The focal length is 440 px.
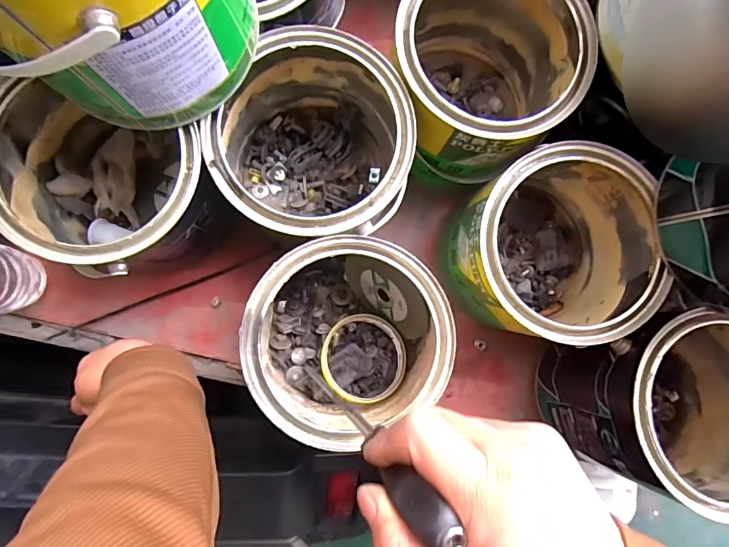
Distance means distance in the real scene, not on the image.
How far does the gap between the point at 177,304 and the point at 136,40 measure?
0.308 metres

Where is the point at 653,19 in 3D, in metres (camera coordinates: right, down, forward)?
(0.201, -0.177, 0.303)

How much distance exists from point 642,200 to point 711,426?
0.258m

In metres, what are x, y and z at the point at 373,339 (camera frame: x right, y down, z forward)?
(0.009, 0.069, 0.454)

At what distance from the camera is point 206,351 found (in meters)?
0.479

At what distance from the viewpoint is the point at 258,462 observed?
2.406 ft

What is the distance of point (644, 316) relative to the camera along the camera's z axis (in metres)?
0.347

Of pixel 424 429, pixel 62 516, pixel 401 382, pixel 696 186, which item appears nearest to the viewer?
pixel 424 429

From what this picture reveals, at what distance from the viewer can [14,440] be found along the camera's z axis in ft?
2.516

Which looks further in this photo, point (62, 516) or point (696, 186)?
point (696, 186)

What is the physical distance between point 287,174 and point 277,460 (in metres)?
0.514

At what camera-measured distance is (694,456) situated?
429 mm

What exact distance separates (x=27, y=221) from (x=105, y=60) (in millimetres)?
202

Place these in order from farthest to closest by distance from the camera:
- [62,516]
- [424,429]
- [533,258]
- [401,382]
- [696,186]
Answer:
[533,258], [401,382], [696,186], [62,516], [424,429]

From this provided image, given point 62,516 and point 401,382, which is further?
point 401,382

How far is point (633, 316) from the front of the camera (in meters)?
0.350

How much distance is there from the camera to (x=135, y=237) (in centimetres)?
32.3

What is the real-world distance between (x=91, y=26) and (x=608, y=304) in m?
0.433

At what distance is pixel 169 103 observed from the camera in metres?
0.291

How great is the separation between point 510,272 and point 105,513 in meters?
0.418

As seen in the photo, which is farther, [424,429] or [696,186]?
[696,186]

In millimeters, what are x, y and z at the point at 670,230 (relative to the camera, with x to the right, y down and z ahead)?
(239, -34, 340)

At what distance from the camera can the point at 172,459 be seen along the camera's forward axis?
0.916 ft
